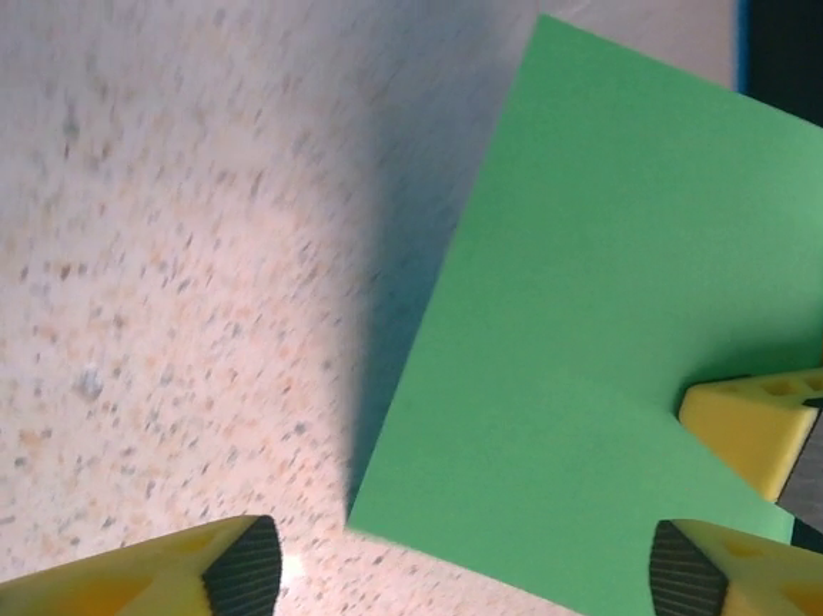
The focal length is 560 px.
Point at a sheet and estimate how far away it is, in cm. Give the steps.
Position in the image: (614, 314)
Endpoints: (542, 595), (734, 94)
Size in pixels = √((734 − 542)² + (595 − 94)²) = 537 px
Actual size ≈ 18.5 cm
Distance = focal length × actual size ÷ size in pixels = 560 × 18.5 ÷ 537 = 19.3 cm
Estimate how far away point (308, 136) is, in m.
0.208
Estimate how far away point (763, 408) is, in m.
0.171
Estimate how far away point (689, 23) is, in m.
0.504
